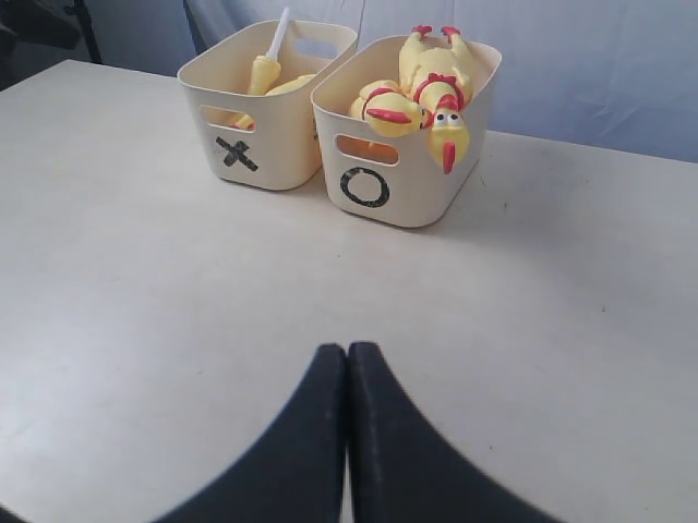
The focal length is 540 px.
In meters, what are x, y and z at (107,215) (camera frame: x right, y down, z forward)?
(-0.316, -0.031, 0.712)

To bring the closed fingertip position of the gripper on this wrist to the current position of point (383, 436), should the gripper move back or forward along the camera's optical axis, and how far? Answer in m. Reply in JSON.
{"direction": "back", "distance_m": 0.040}

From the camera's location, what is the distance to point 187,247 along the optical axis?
0.652 metres

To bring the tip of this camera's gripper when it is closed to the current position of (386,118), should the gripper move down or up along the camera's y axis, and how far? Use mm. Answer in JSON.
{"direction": "up", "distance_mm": 132}

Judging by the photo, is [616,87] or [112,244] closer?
[112,244]

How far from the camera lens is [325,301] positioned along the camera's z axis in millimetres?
570

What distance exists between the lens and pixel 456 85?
1.848ft

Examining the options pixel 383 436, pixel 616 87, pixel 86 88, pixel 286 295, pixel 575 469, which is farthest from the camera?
pixel 86 88

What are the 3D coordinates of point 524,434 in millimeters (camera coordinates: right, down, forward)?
(145, 161, 445)

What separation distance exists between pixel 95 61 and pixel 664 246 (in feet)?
4.154

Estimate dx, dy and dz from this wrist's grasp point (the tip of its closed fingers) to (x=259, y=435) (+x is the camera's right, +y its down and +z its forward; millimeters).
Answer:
(-75, 135, 338)

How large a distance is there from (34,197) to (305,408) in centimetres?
79.7

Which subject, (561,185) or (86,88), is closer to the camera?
(561,185)

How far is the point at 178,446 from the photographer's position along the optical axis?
45.5 centimetres

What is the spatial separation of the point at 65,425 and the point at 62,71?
86.4cm

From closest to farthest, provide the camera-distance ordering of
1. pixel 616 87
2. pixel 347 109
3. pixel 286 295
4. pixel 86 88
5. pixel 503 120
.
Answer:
pixel 286 295, pixel 347 109, pixel 616 87, pixel 503 120, pixel 86 88

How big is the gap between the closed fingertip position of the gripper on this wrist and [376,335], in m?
0.418

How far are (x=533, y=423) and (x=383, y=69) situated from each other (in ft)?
1.639

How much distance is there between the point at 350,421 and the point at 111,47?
62.53 inches

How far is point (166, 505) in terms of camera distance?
0.419 m

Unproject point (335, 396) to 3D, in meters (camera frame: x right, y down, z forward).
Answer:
(-0.002, 0.027, 0.093)

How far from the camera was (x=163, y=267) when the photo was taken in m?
0.627

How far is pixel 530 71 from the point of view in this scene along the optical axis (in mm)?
876

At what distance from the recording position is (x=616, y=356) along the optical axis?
49.7cm

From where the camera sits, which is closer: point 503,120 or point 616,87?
point 616,87

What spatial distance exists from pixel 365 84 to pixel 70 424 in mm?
515

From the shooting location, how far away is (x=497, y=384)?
482 millimetres
